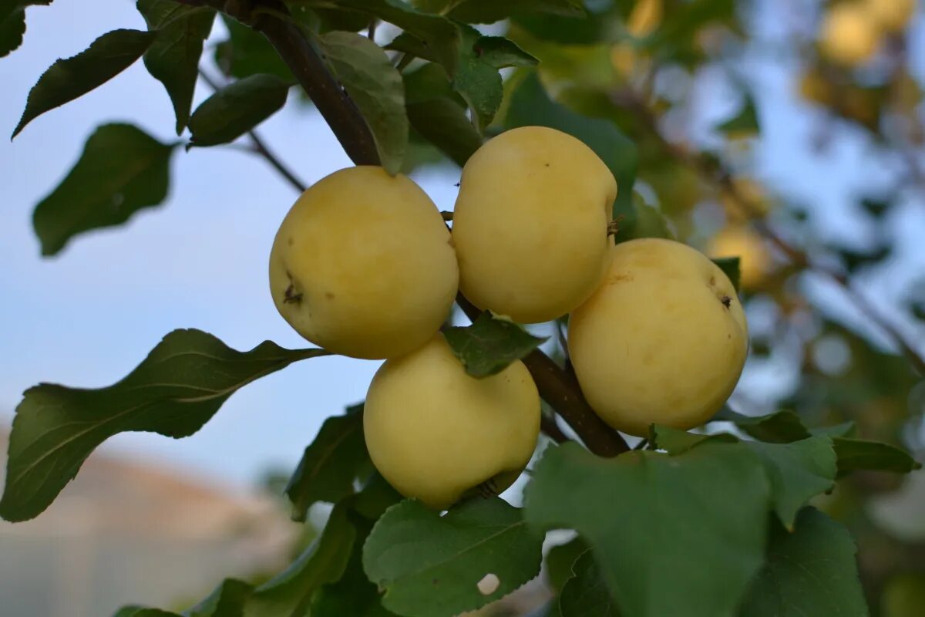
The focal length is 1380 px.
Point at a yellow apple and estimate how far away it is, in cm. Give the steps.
Position in the image: (658, 338)
Edges: (634, 434), (681, 244)
Apparent size = √((681 − 634)² + (434 − 244)²) = 196 px
True size ≈ 5.7 cm
Distance = focal length × true size / apparent size = 1380 × 5.7 / 196 = 40.1 cm
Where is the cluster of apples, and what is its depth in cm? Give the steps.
Position in the image: (518, 274)
Edges: (270, 278), (744, 338)
Apparent size = √((744 − 270)² + (338 − 278)²) = 478 px
True size ≈ 13.4 cm
Distance = focal length × true size / apparent size = 1380 × 13.4 / 478 = 38.7 cm
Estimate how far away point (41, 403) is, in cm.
39.4
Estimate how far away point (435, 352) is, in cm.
39.0
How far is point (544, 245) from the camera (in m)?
0.383
